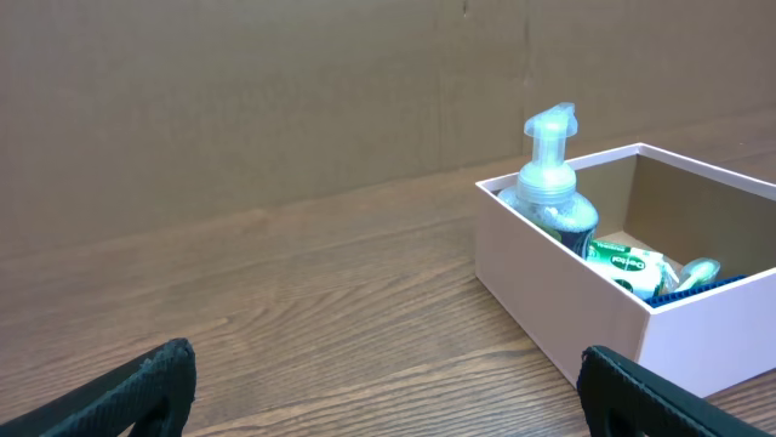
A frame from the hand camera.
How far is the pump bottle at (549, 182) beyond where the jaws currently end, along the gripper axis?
19.9 centimetres along the approach axis.
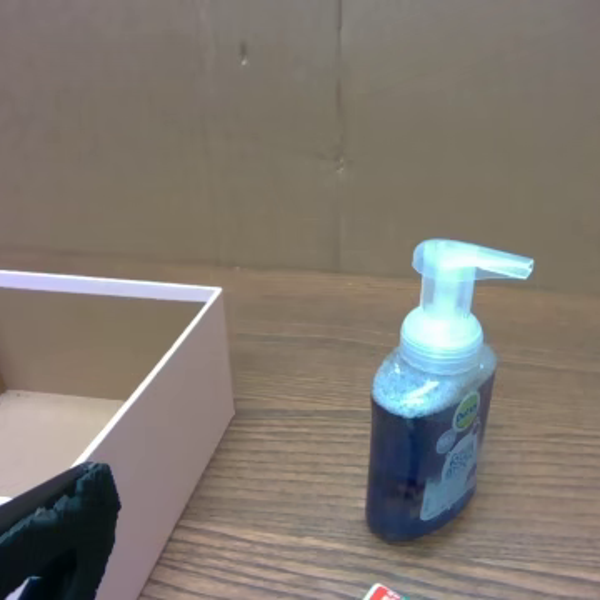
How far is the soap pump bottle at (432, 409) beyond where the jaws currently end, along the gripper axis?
14.6 centimetres along the approach axis.
